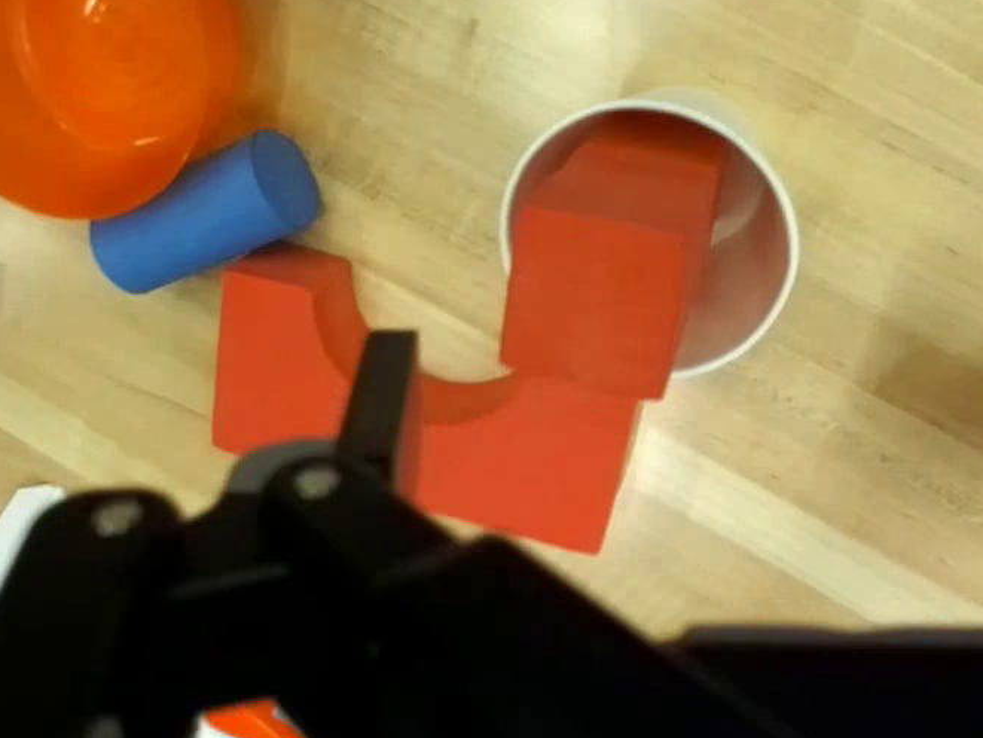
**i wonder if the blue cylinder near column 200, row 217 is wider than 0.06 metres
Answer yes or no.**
no

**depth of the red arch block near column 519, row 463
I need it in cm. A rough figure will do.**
38 centimetres

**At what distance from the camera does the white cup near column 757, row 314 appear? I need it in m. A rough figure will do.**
0.30 metres

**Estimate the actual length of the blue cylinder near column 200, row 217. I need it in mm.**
82 millimetres

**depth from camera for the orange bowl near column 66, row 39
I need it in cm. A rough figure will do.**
41 centimetres

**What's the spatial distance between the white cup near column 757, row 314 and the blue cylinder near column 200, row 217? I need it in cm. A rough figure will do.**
20 centimetres

